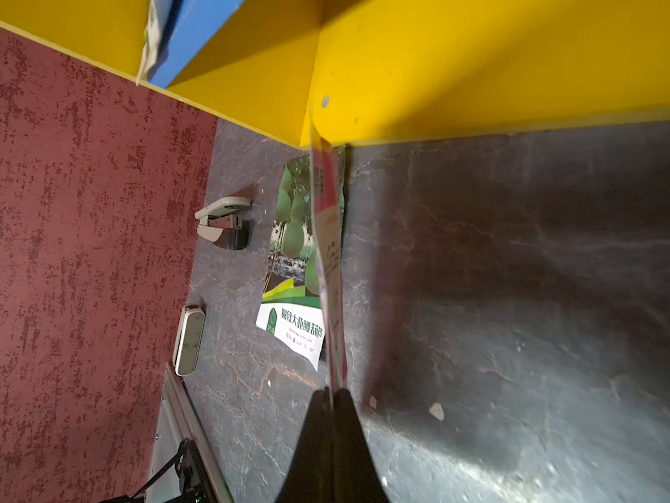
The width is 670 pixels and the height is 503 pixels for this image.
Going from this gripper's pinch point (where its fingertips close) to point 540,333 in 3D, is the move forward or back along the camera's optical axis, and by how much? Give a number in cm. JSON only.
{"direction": "forward", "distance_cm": 3.7}

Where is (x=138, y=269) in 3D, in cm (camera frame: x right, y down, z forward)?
(-38.5, 3.3, 54.4)

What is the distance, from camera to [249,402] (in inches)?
12.99

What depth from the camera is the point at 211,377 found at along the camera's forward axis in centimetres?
42.0

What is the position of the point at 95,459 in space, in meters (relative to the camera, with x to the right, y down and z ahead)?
(-0.477, 0.385, 0.558)

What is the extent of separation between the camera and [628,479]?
0.110m

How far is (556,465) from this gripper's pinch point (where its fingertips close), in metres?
0.108

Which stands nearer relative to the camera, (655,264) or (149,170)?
(655,264)

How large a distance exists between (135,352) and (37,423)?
0.168 metres

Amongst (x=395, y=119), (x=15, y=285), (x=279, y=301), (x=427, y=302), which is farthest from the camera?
(x=15, y=285)

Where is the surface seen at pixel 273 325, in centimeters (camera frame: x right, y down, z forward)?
(-6.6, 7.3, 30.0)

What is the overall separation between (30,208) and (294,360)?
1.628ft

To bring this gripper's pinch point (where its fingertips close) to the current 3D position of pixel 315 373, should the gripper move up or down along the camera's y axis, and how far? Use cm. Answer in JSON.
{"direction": "down", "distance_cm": 5.0}

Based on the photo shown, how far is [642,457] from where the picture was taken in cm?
10.8

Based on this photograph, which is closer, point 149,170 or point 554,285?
point 554,285

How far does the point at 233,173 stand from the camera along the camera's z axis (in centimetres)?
43.8

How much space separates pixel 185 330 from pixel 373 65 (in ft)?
1.428

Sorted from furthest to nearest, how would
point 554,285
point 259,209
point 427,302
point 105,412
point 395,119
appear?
point 105,412, point 259,209, point 395,119, point 427,302, point 554,285

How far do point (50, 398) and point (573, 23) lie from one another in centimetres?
79.1

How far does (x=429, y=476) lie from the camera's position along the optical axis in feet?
0.542

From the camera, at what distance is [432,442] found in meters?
0.166

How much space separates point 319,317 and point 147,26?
0.231 m

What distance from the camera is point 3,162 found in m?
0.407

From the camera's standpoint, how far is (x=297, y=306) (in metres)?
0.269

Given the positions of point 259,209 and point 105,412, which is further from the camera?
point 105,412

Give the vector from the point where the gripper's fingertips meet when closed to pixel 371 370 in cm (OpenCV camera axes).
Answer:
(2.7, 3.0, 10.6)

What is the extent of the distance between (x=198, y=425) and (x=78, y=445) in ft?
0.993
